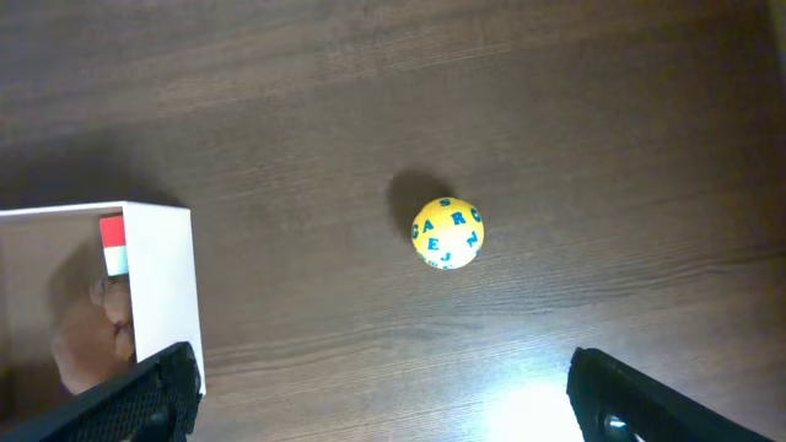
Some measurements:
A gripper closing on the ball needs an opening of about 2.5 in.
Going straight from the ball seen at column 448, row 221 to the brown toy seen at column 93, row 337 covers 12.4 in.
